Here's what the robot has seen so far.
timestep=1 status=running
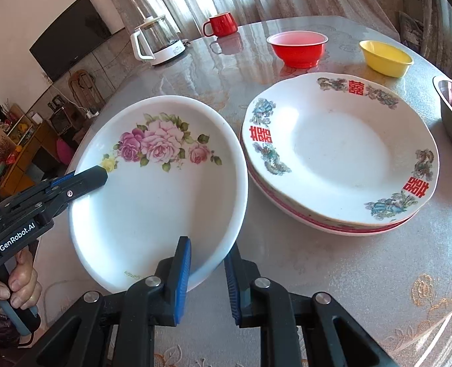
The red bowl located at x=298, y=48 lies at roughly 259 millimetres from the camera.
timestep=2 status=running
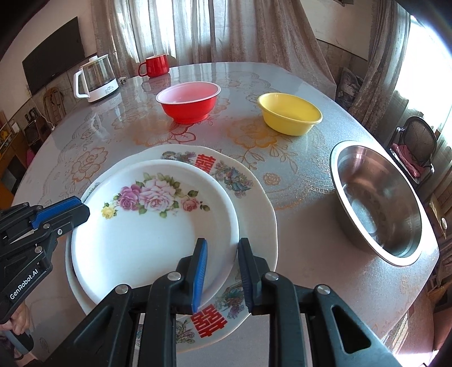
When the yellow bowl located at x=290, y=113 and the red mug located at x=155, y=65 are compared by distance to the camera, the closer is the yellow bowl.
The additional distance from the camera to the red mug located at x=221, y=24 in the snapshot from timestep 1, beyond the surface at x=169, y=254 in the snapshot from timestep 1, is 409 millimetres.
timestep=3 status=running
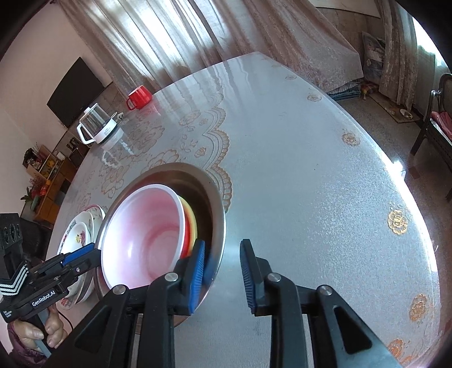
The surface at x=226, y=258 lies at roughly 159 millimetres from the camera.
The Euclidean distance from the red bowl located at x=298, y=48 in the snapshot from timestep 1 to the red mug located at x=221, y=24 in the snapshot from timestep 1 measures 451 millimetres.
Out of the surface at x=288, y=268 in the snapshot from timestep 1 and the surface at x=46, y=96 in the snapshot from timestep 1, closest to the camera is the surface at x=288, y=268 in the snapshot from timestep 1.
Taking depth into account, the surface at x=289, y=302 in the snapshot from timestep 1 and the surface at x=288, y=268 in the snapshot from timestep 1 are 85 millimetres apart.
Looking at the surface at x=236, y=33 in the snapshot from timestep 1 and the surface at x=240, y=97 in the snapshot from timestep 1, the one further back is the surface at x=236, y=33 in the snapshot from timestep 1.
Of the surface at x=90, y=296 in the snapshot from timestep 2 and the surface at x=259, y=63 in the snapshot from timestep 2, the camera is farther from the surface at x=259, y=63 in the snapshot from timestep 2.
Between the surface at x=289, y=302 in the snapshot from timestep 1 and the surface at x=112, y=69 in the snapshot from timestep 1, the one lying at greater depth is the surface at x=112, y=69 in the snapshot from timestep 1.
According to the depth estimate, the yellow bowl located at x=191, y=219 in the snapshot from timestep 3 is 131 millimetres from the camera.
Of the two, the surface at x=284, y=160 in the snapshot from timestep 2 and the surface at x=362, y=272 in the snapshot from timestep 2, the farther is the surface at x=284, y=160 in the snapshot from timestep 2.
